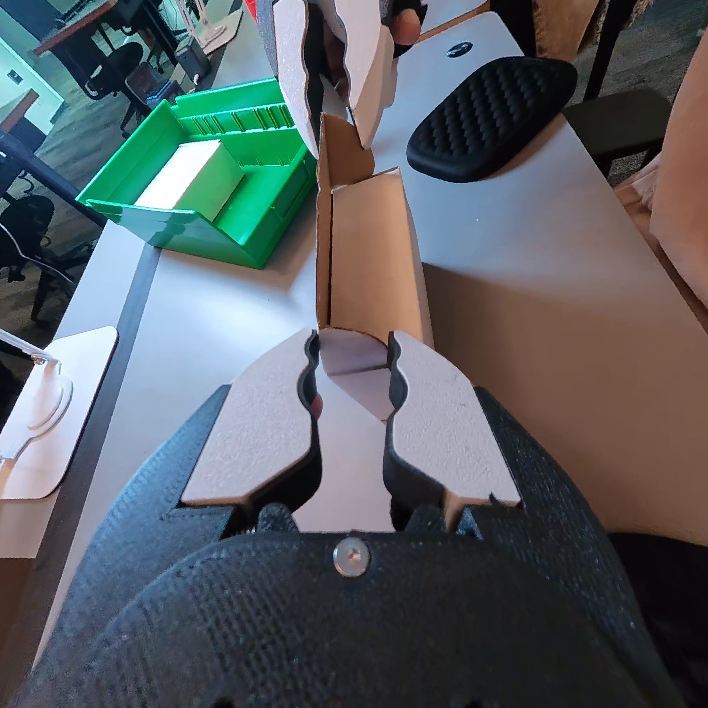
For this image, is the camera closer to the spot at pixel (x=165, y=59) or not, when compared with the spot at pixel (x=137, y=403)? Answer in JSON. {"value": false}
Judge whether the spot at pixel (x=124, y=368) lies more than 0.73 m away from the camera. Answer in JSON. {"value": false}
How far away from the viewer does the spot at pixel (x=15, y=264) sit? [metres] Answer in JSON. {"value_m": 1.671}
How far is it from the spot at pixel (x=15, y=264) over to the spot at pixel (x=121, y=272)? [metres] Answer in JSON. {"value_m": 1.950}
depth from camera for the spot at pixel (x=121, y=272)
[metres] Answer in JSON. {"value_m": 0.496}
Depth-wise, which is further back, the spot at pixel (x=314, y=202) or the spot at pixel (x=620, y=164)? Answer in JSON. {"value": "spot at pixel (x=620, y=164)"}
